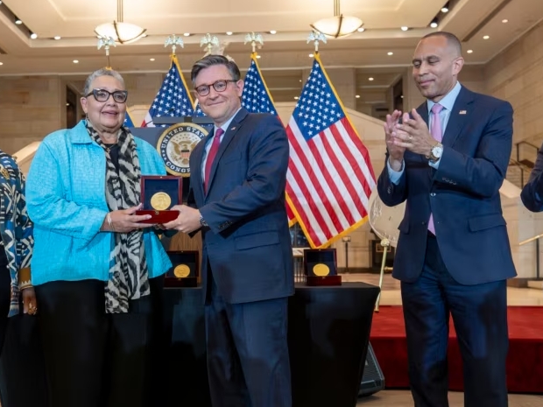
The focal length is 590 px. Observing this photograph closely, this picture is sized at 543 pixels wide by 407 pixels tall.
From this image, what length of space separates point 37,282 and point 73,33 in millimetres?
13078

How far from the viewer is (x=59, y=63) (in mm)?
16207

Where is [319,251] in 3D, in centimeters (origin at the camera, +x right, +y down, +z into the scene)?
(24, 25, 309)

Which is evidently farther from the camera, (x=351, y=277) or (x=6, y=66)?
(x=6, y=66)

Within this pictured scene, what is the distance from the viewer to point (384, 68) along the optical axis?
57.7 ft

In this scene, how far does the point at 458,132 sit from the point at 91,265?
1.56 metres

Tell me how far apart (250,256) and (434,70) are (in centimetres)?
104

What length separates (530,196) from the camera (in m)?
2.73

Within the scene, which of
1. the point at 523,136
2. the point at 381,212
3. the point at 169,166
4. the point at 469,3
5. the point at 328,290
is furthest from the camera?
the point at 523,136

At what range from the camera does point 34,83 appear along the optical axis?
17254 mm

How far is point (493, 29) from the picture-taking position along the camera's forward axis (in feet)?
47.2

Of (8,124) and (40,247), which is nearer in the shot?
(40,247)

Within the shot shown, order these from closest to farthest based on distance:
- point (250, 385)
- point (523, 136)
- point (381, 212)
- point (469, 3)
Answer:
point (250, 385) < point (381, 212) < point (469, 3) < point (523, 136)

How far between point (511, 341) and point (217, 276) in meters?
2.84

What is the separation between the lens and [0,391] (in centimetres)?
265

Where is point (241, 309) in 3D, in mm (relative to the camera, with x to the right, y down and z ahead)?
(-118, 405, 2274)

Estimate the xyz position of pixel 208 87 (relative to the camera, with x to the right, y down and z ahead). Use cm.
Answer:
(-25, -46, 234)

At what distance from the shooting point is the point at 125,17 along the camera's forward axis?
1310cm

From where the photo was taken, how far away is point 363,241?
598 inches

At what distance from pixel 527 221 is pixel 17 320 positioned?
994 centimetres

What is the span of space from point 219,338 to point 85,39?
1365 cm

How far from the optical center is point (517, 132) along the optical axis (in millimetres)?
16263

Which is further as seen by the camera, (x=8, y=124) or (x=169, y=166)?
(x=8, y=124)
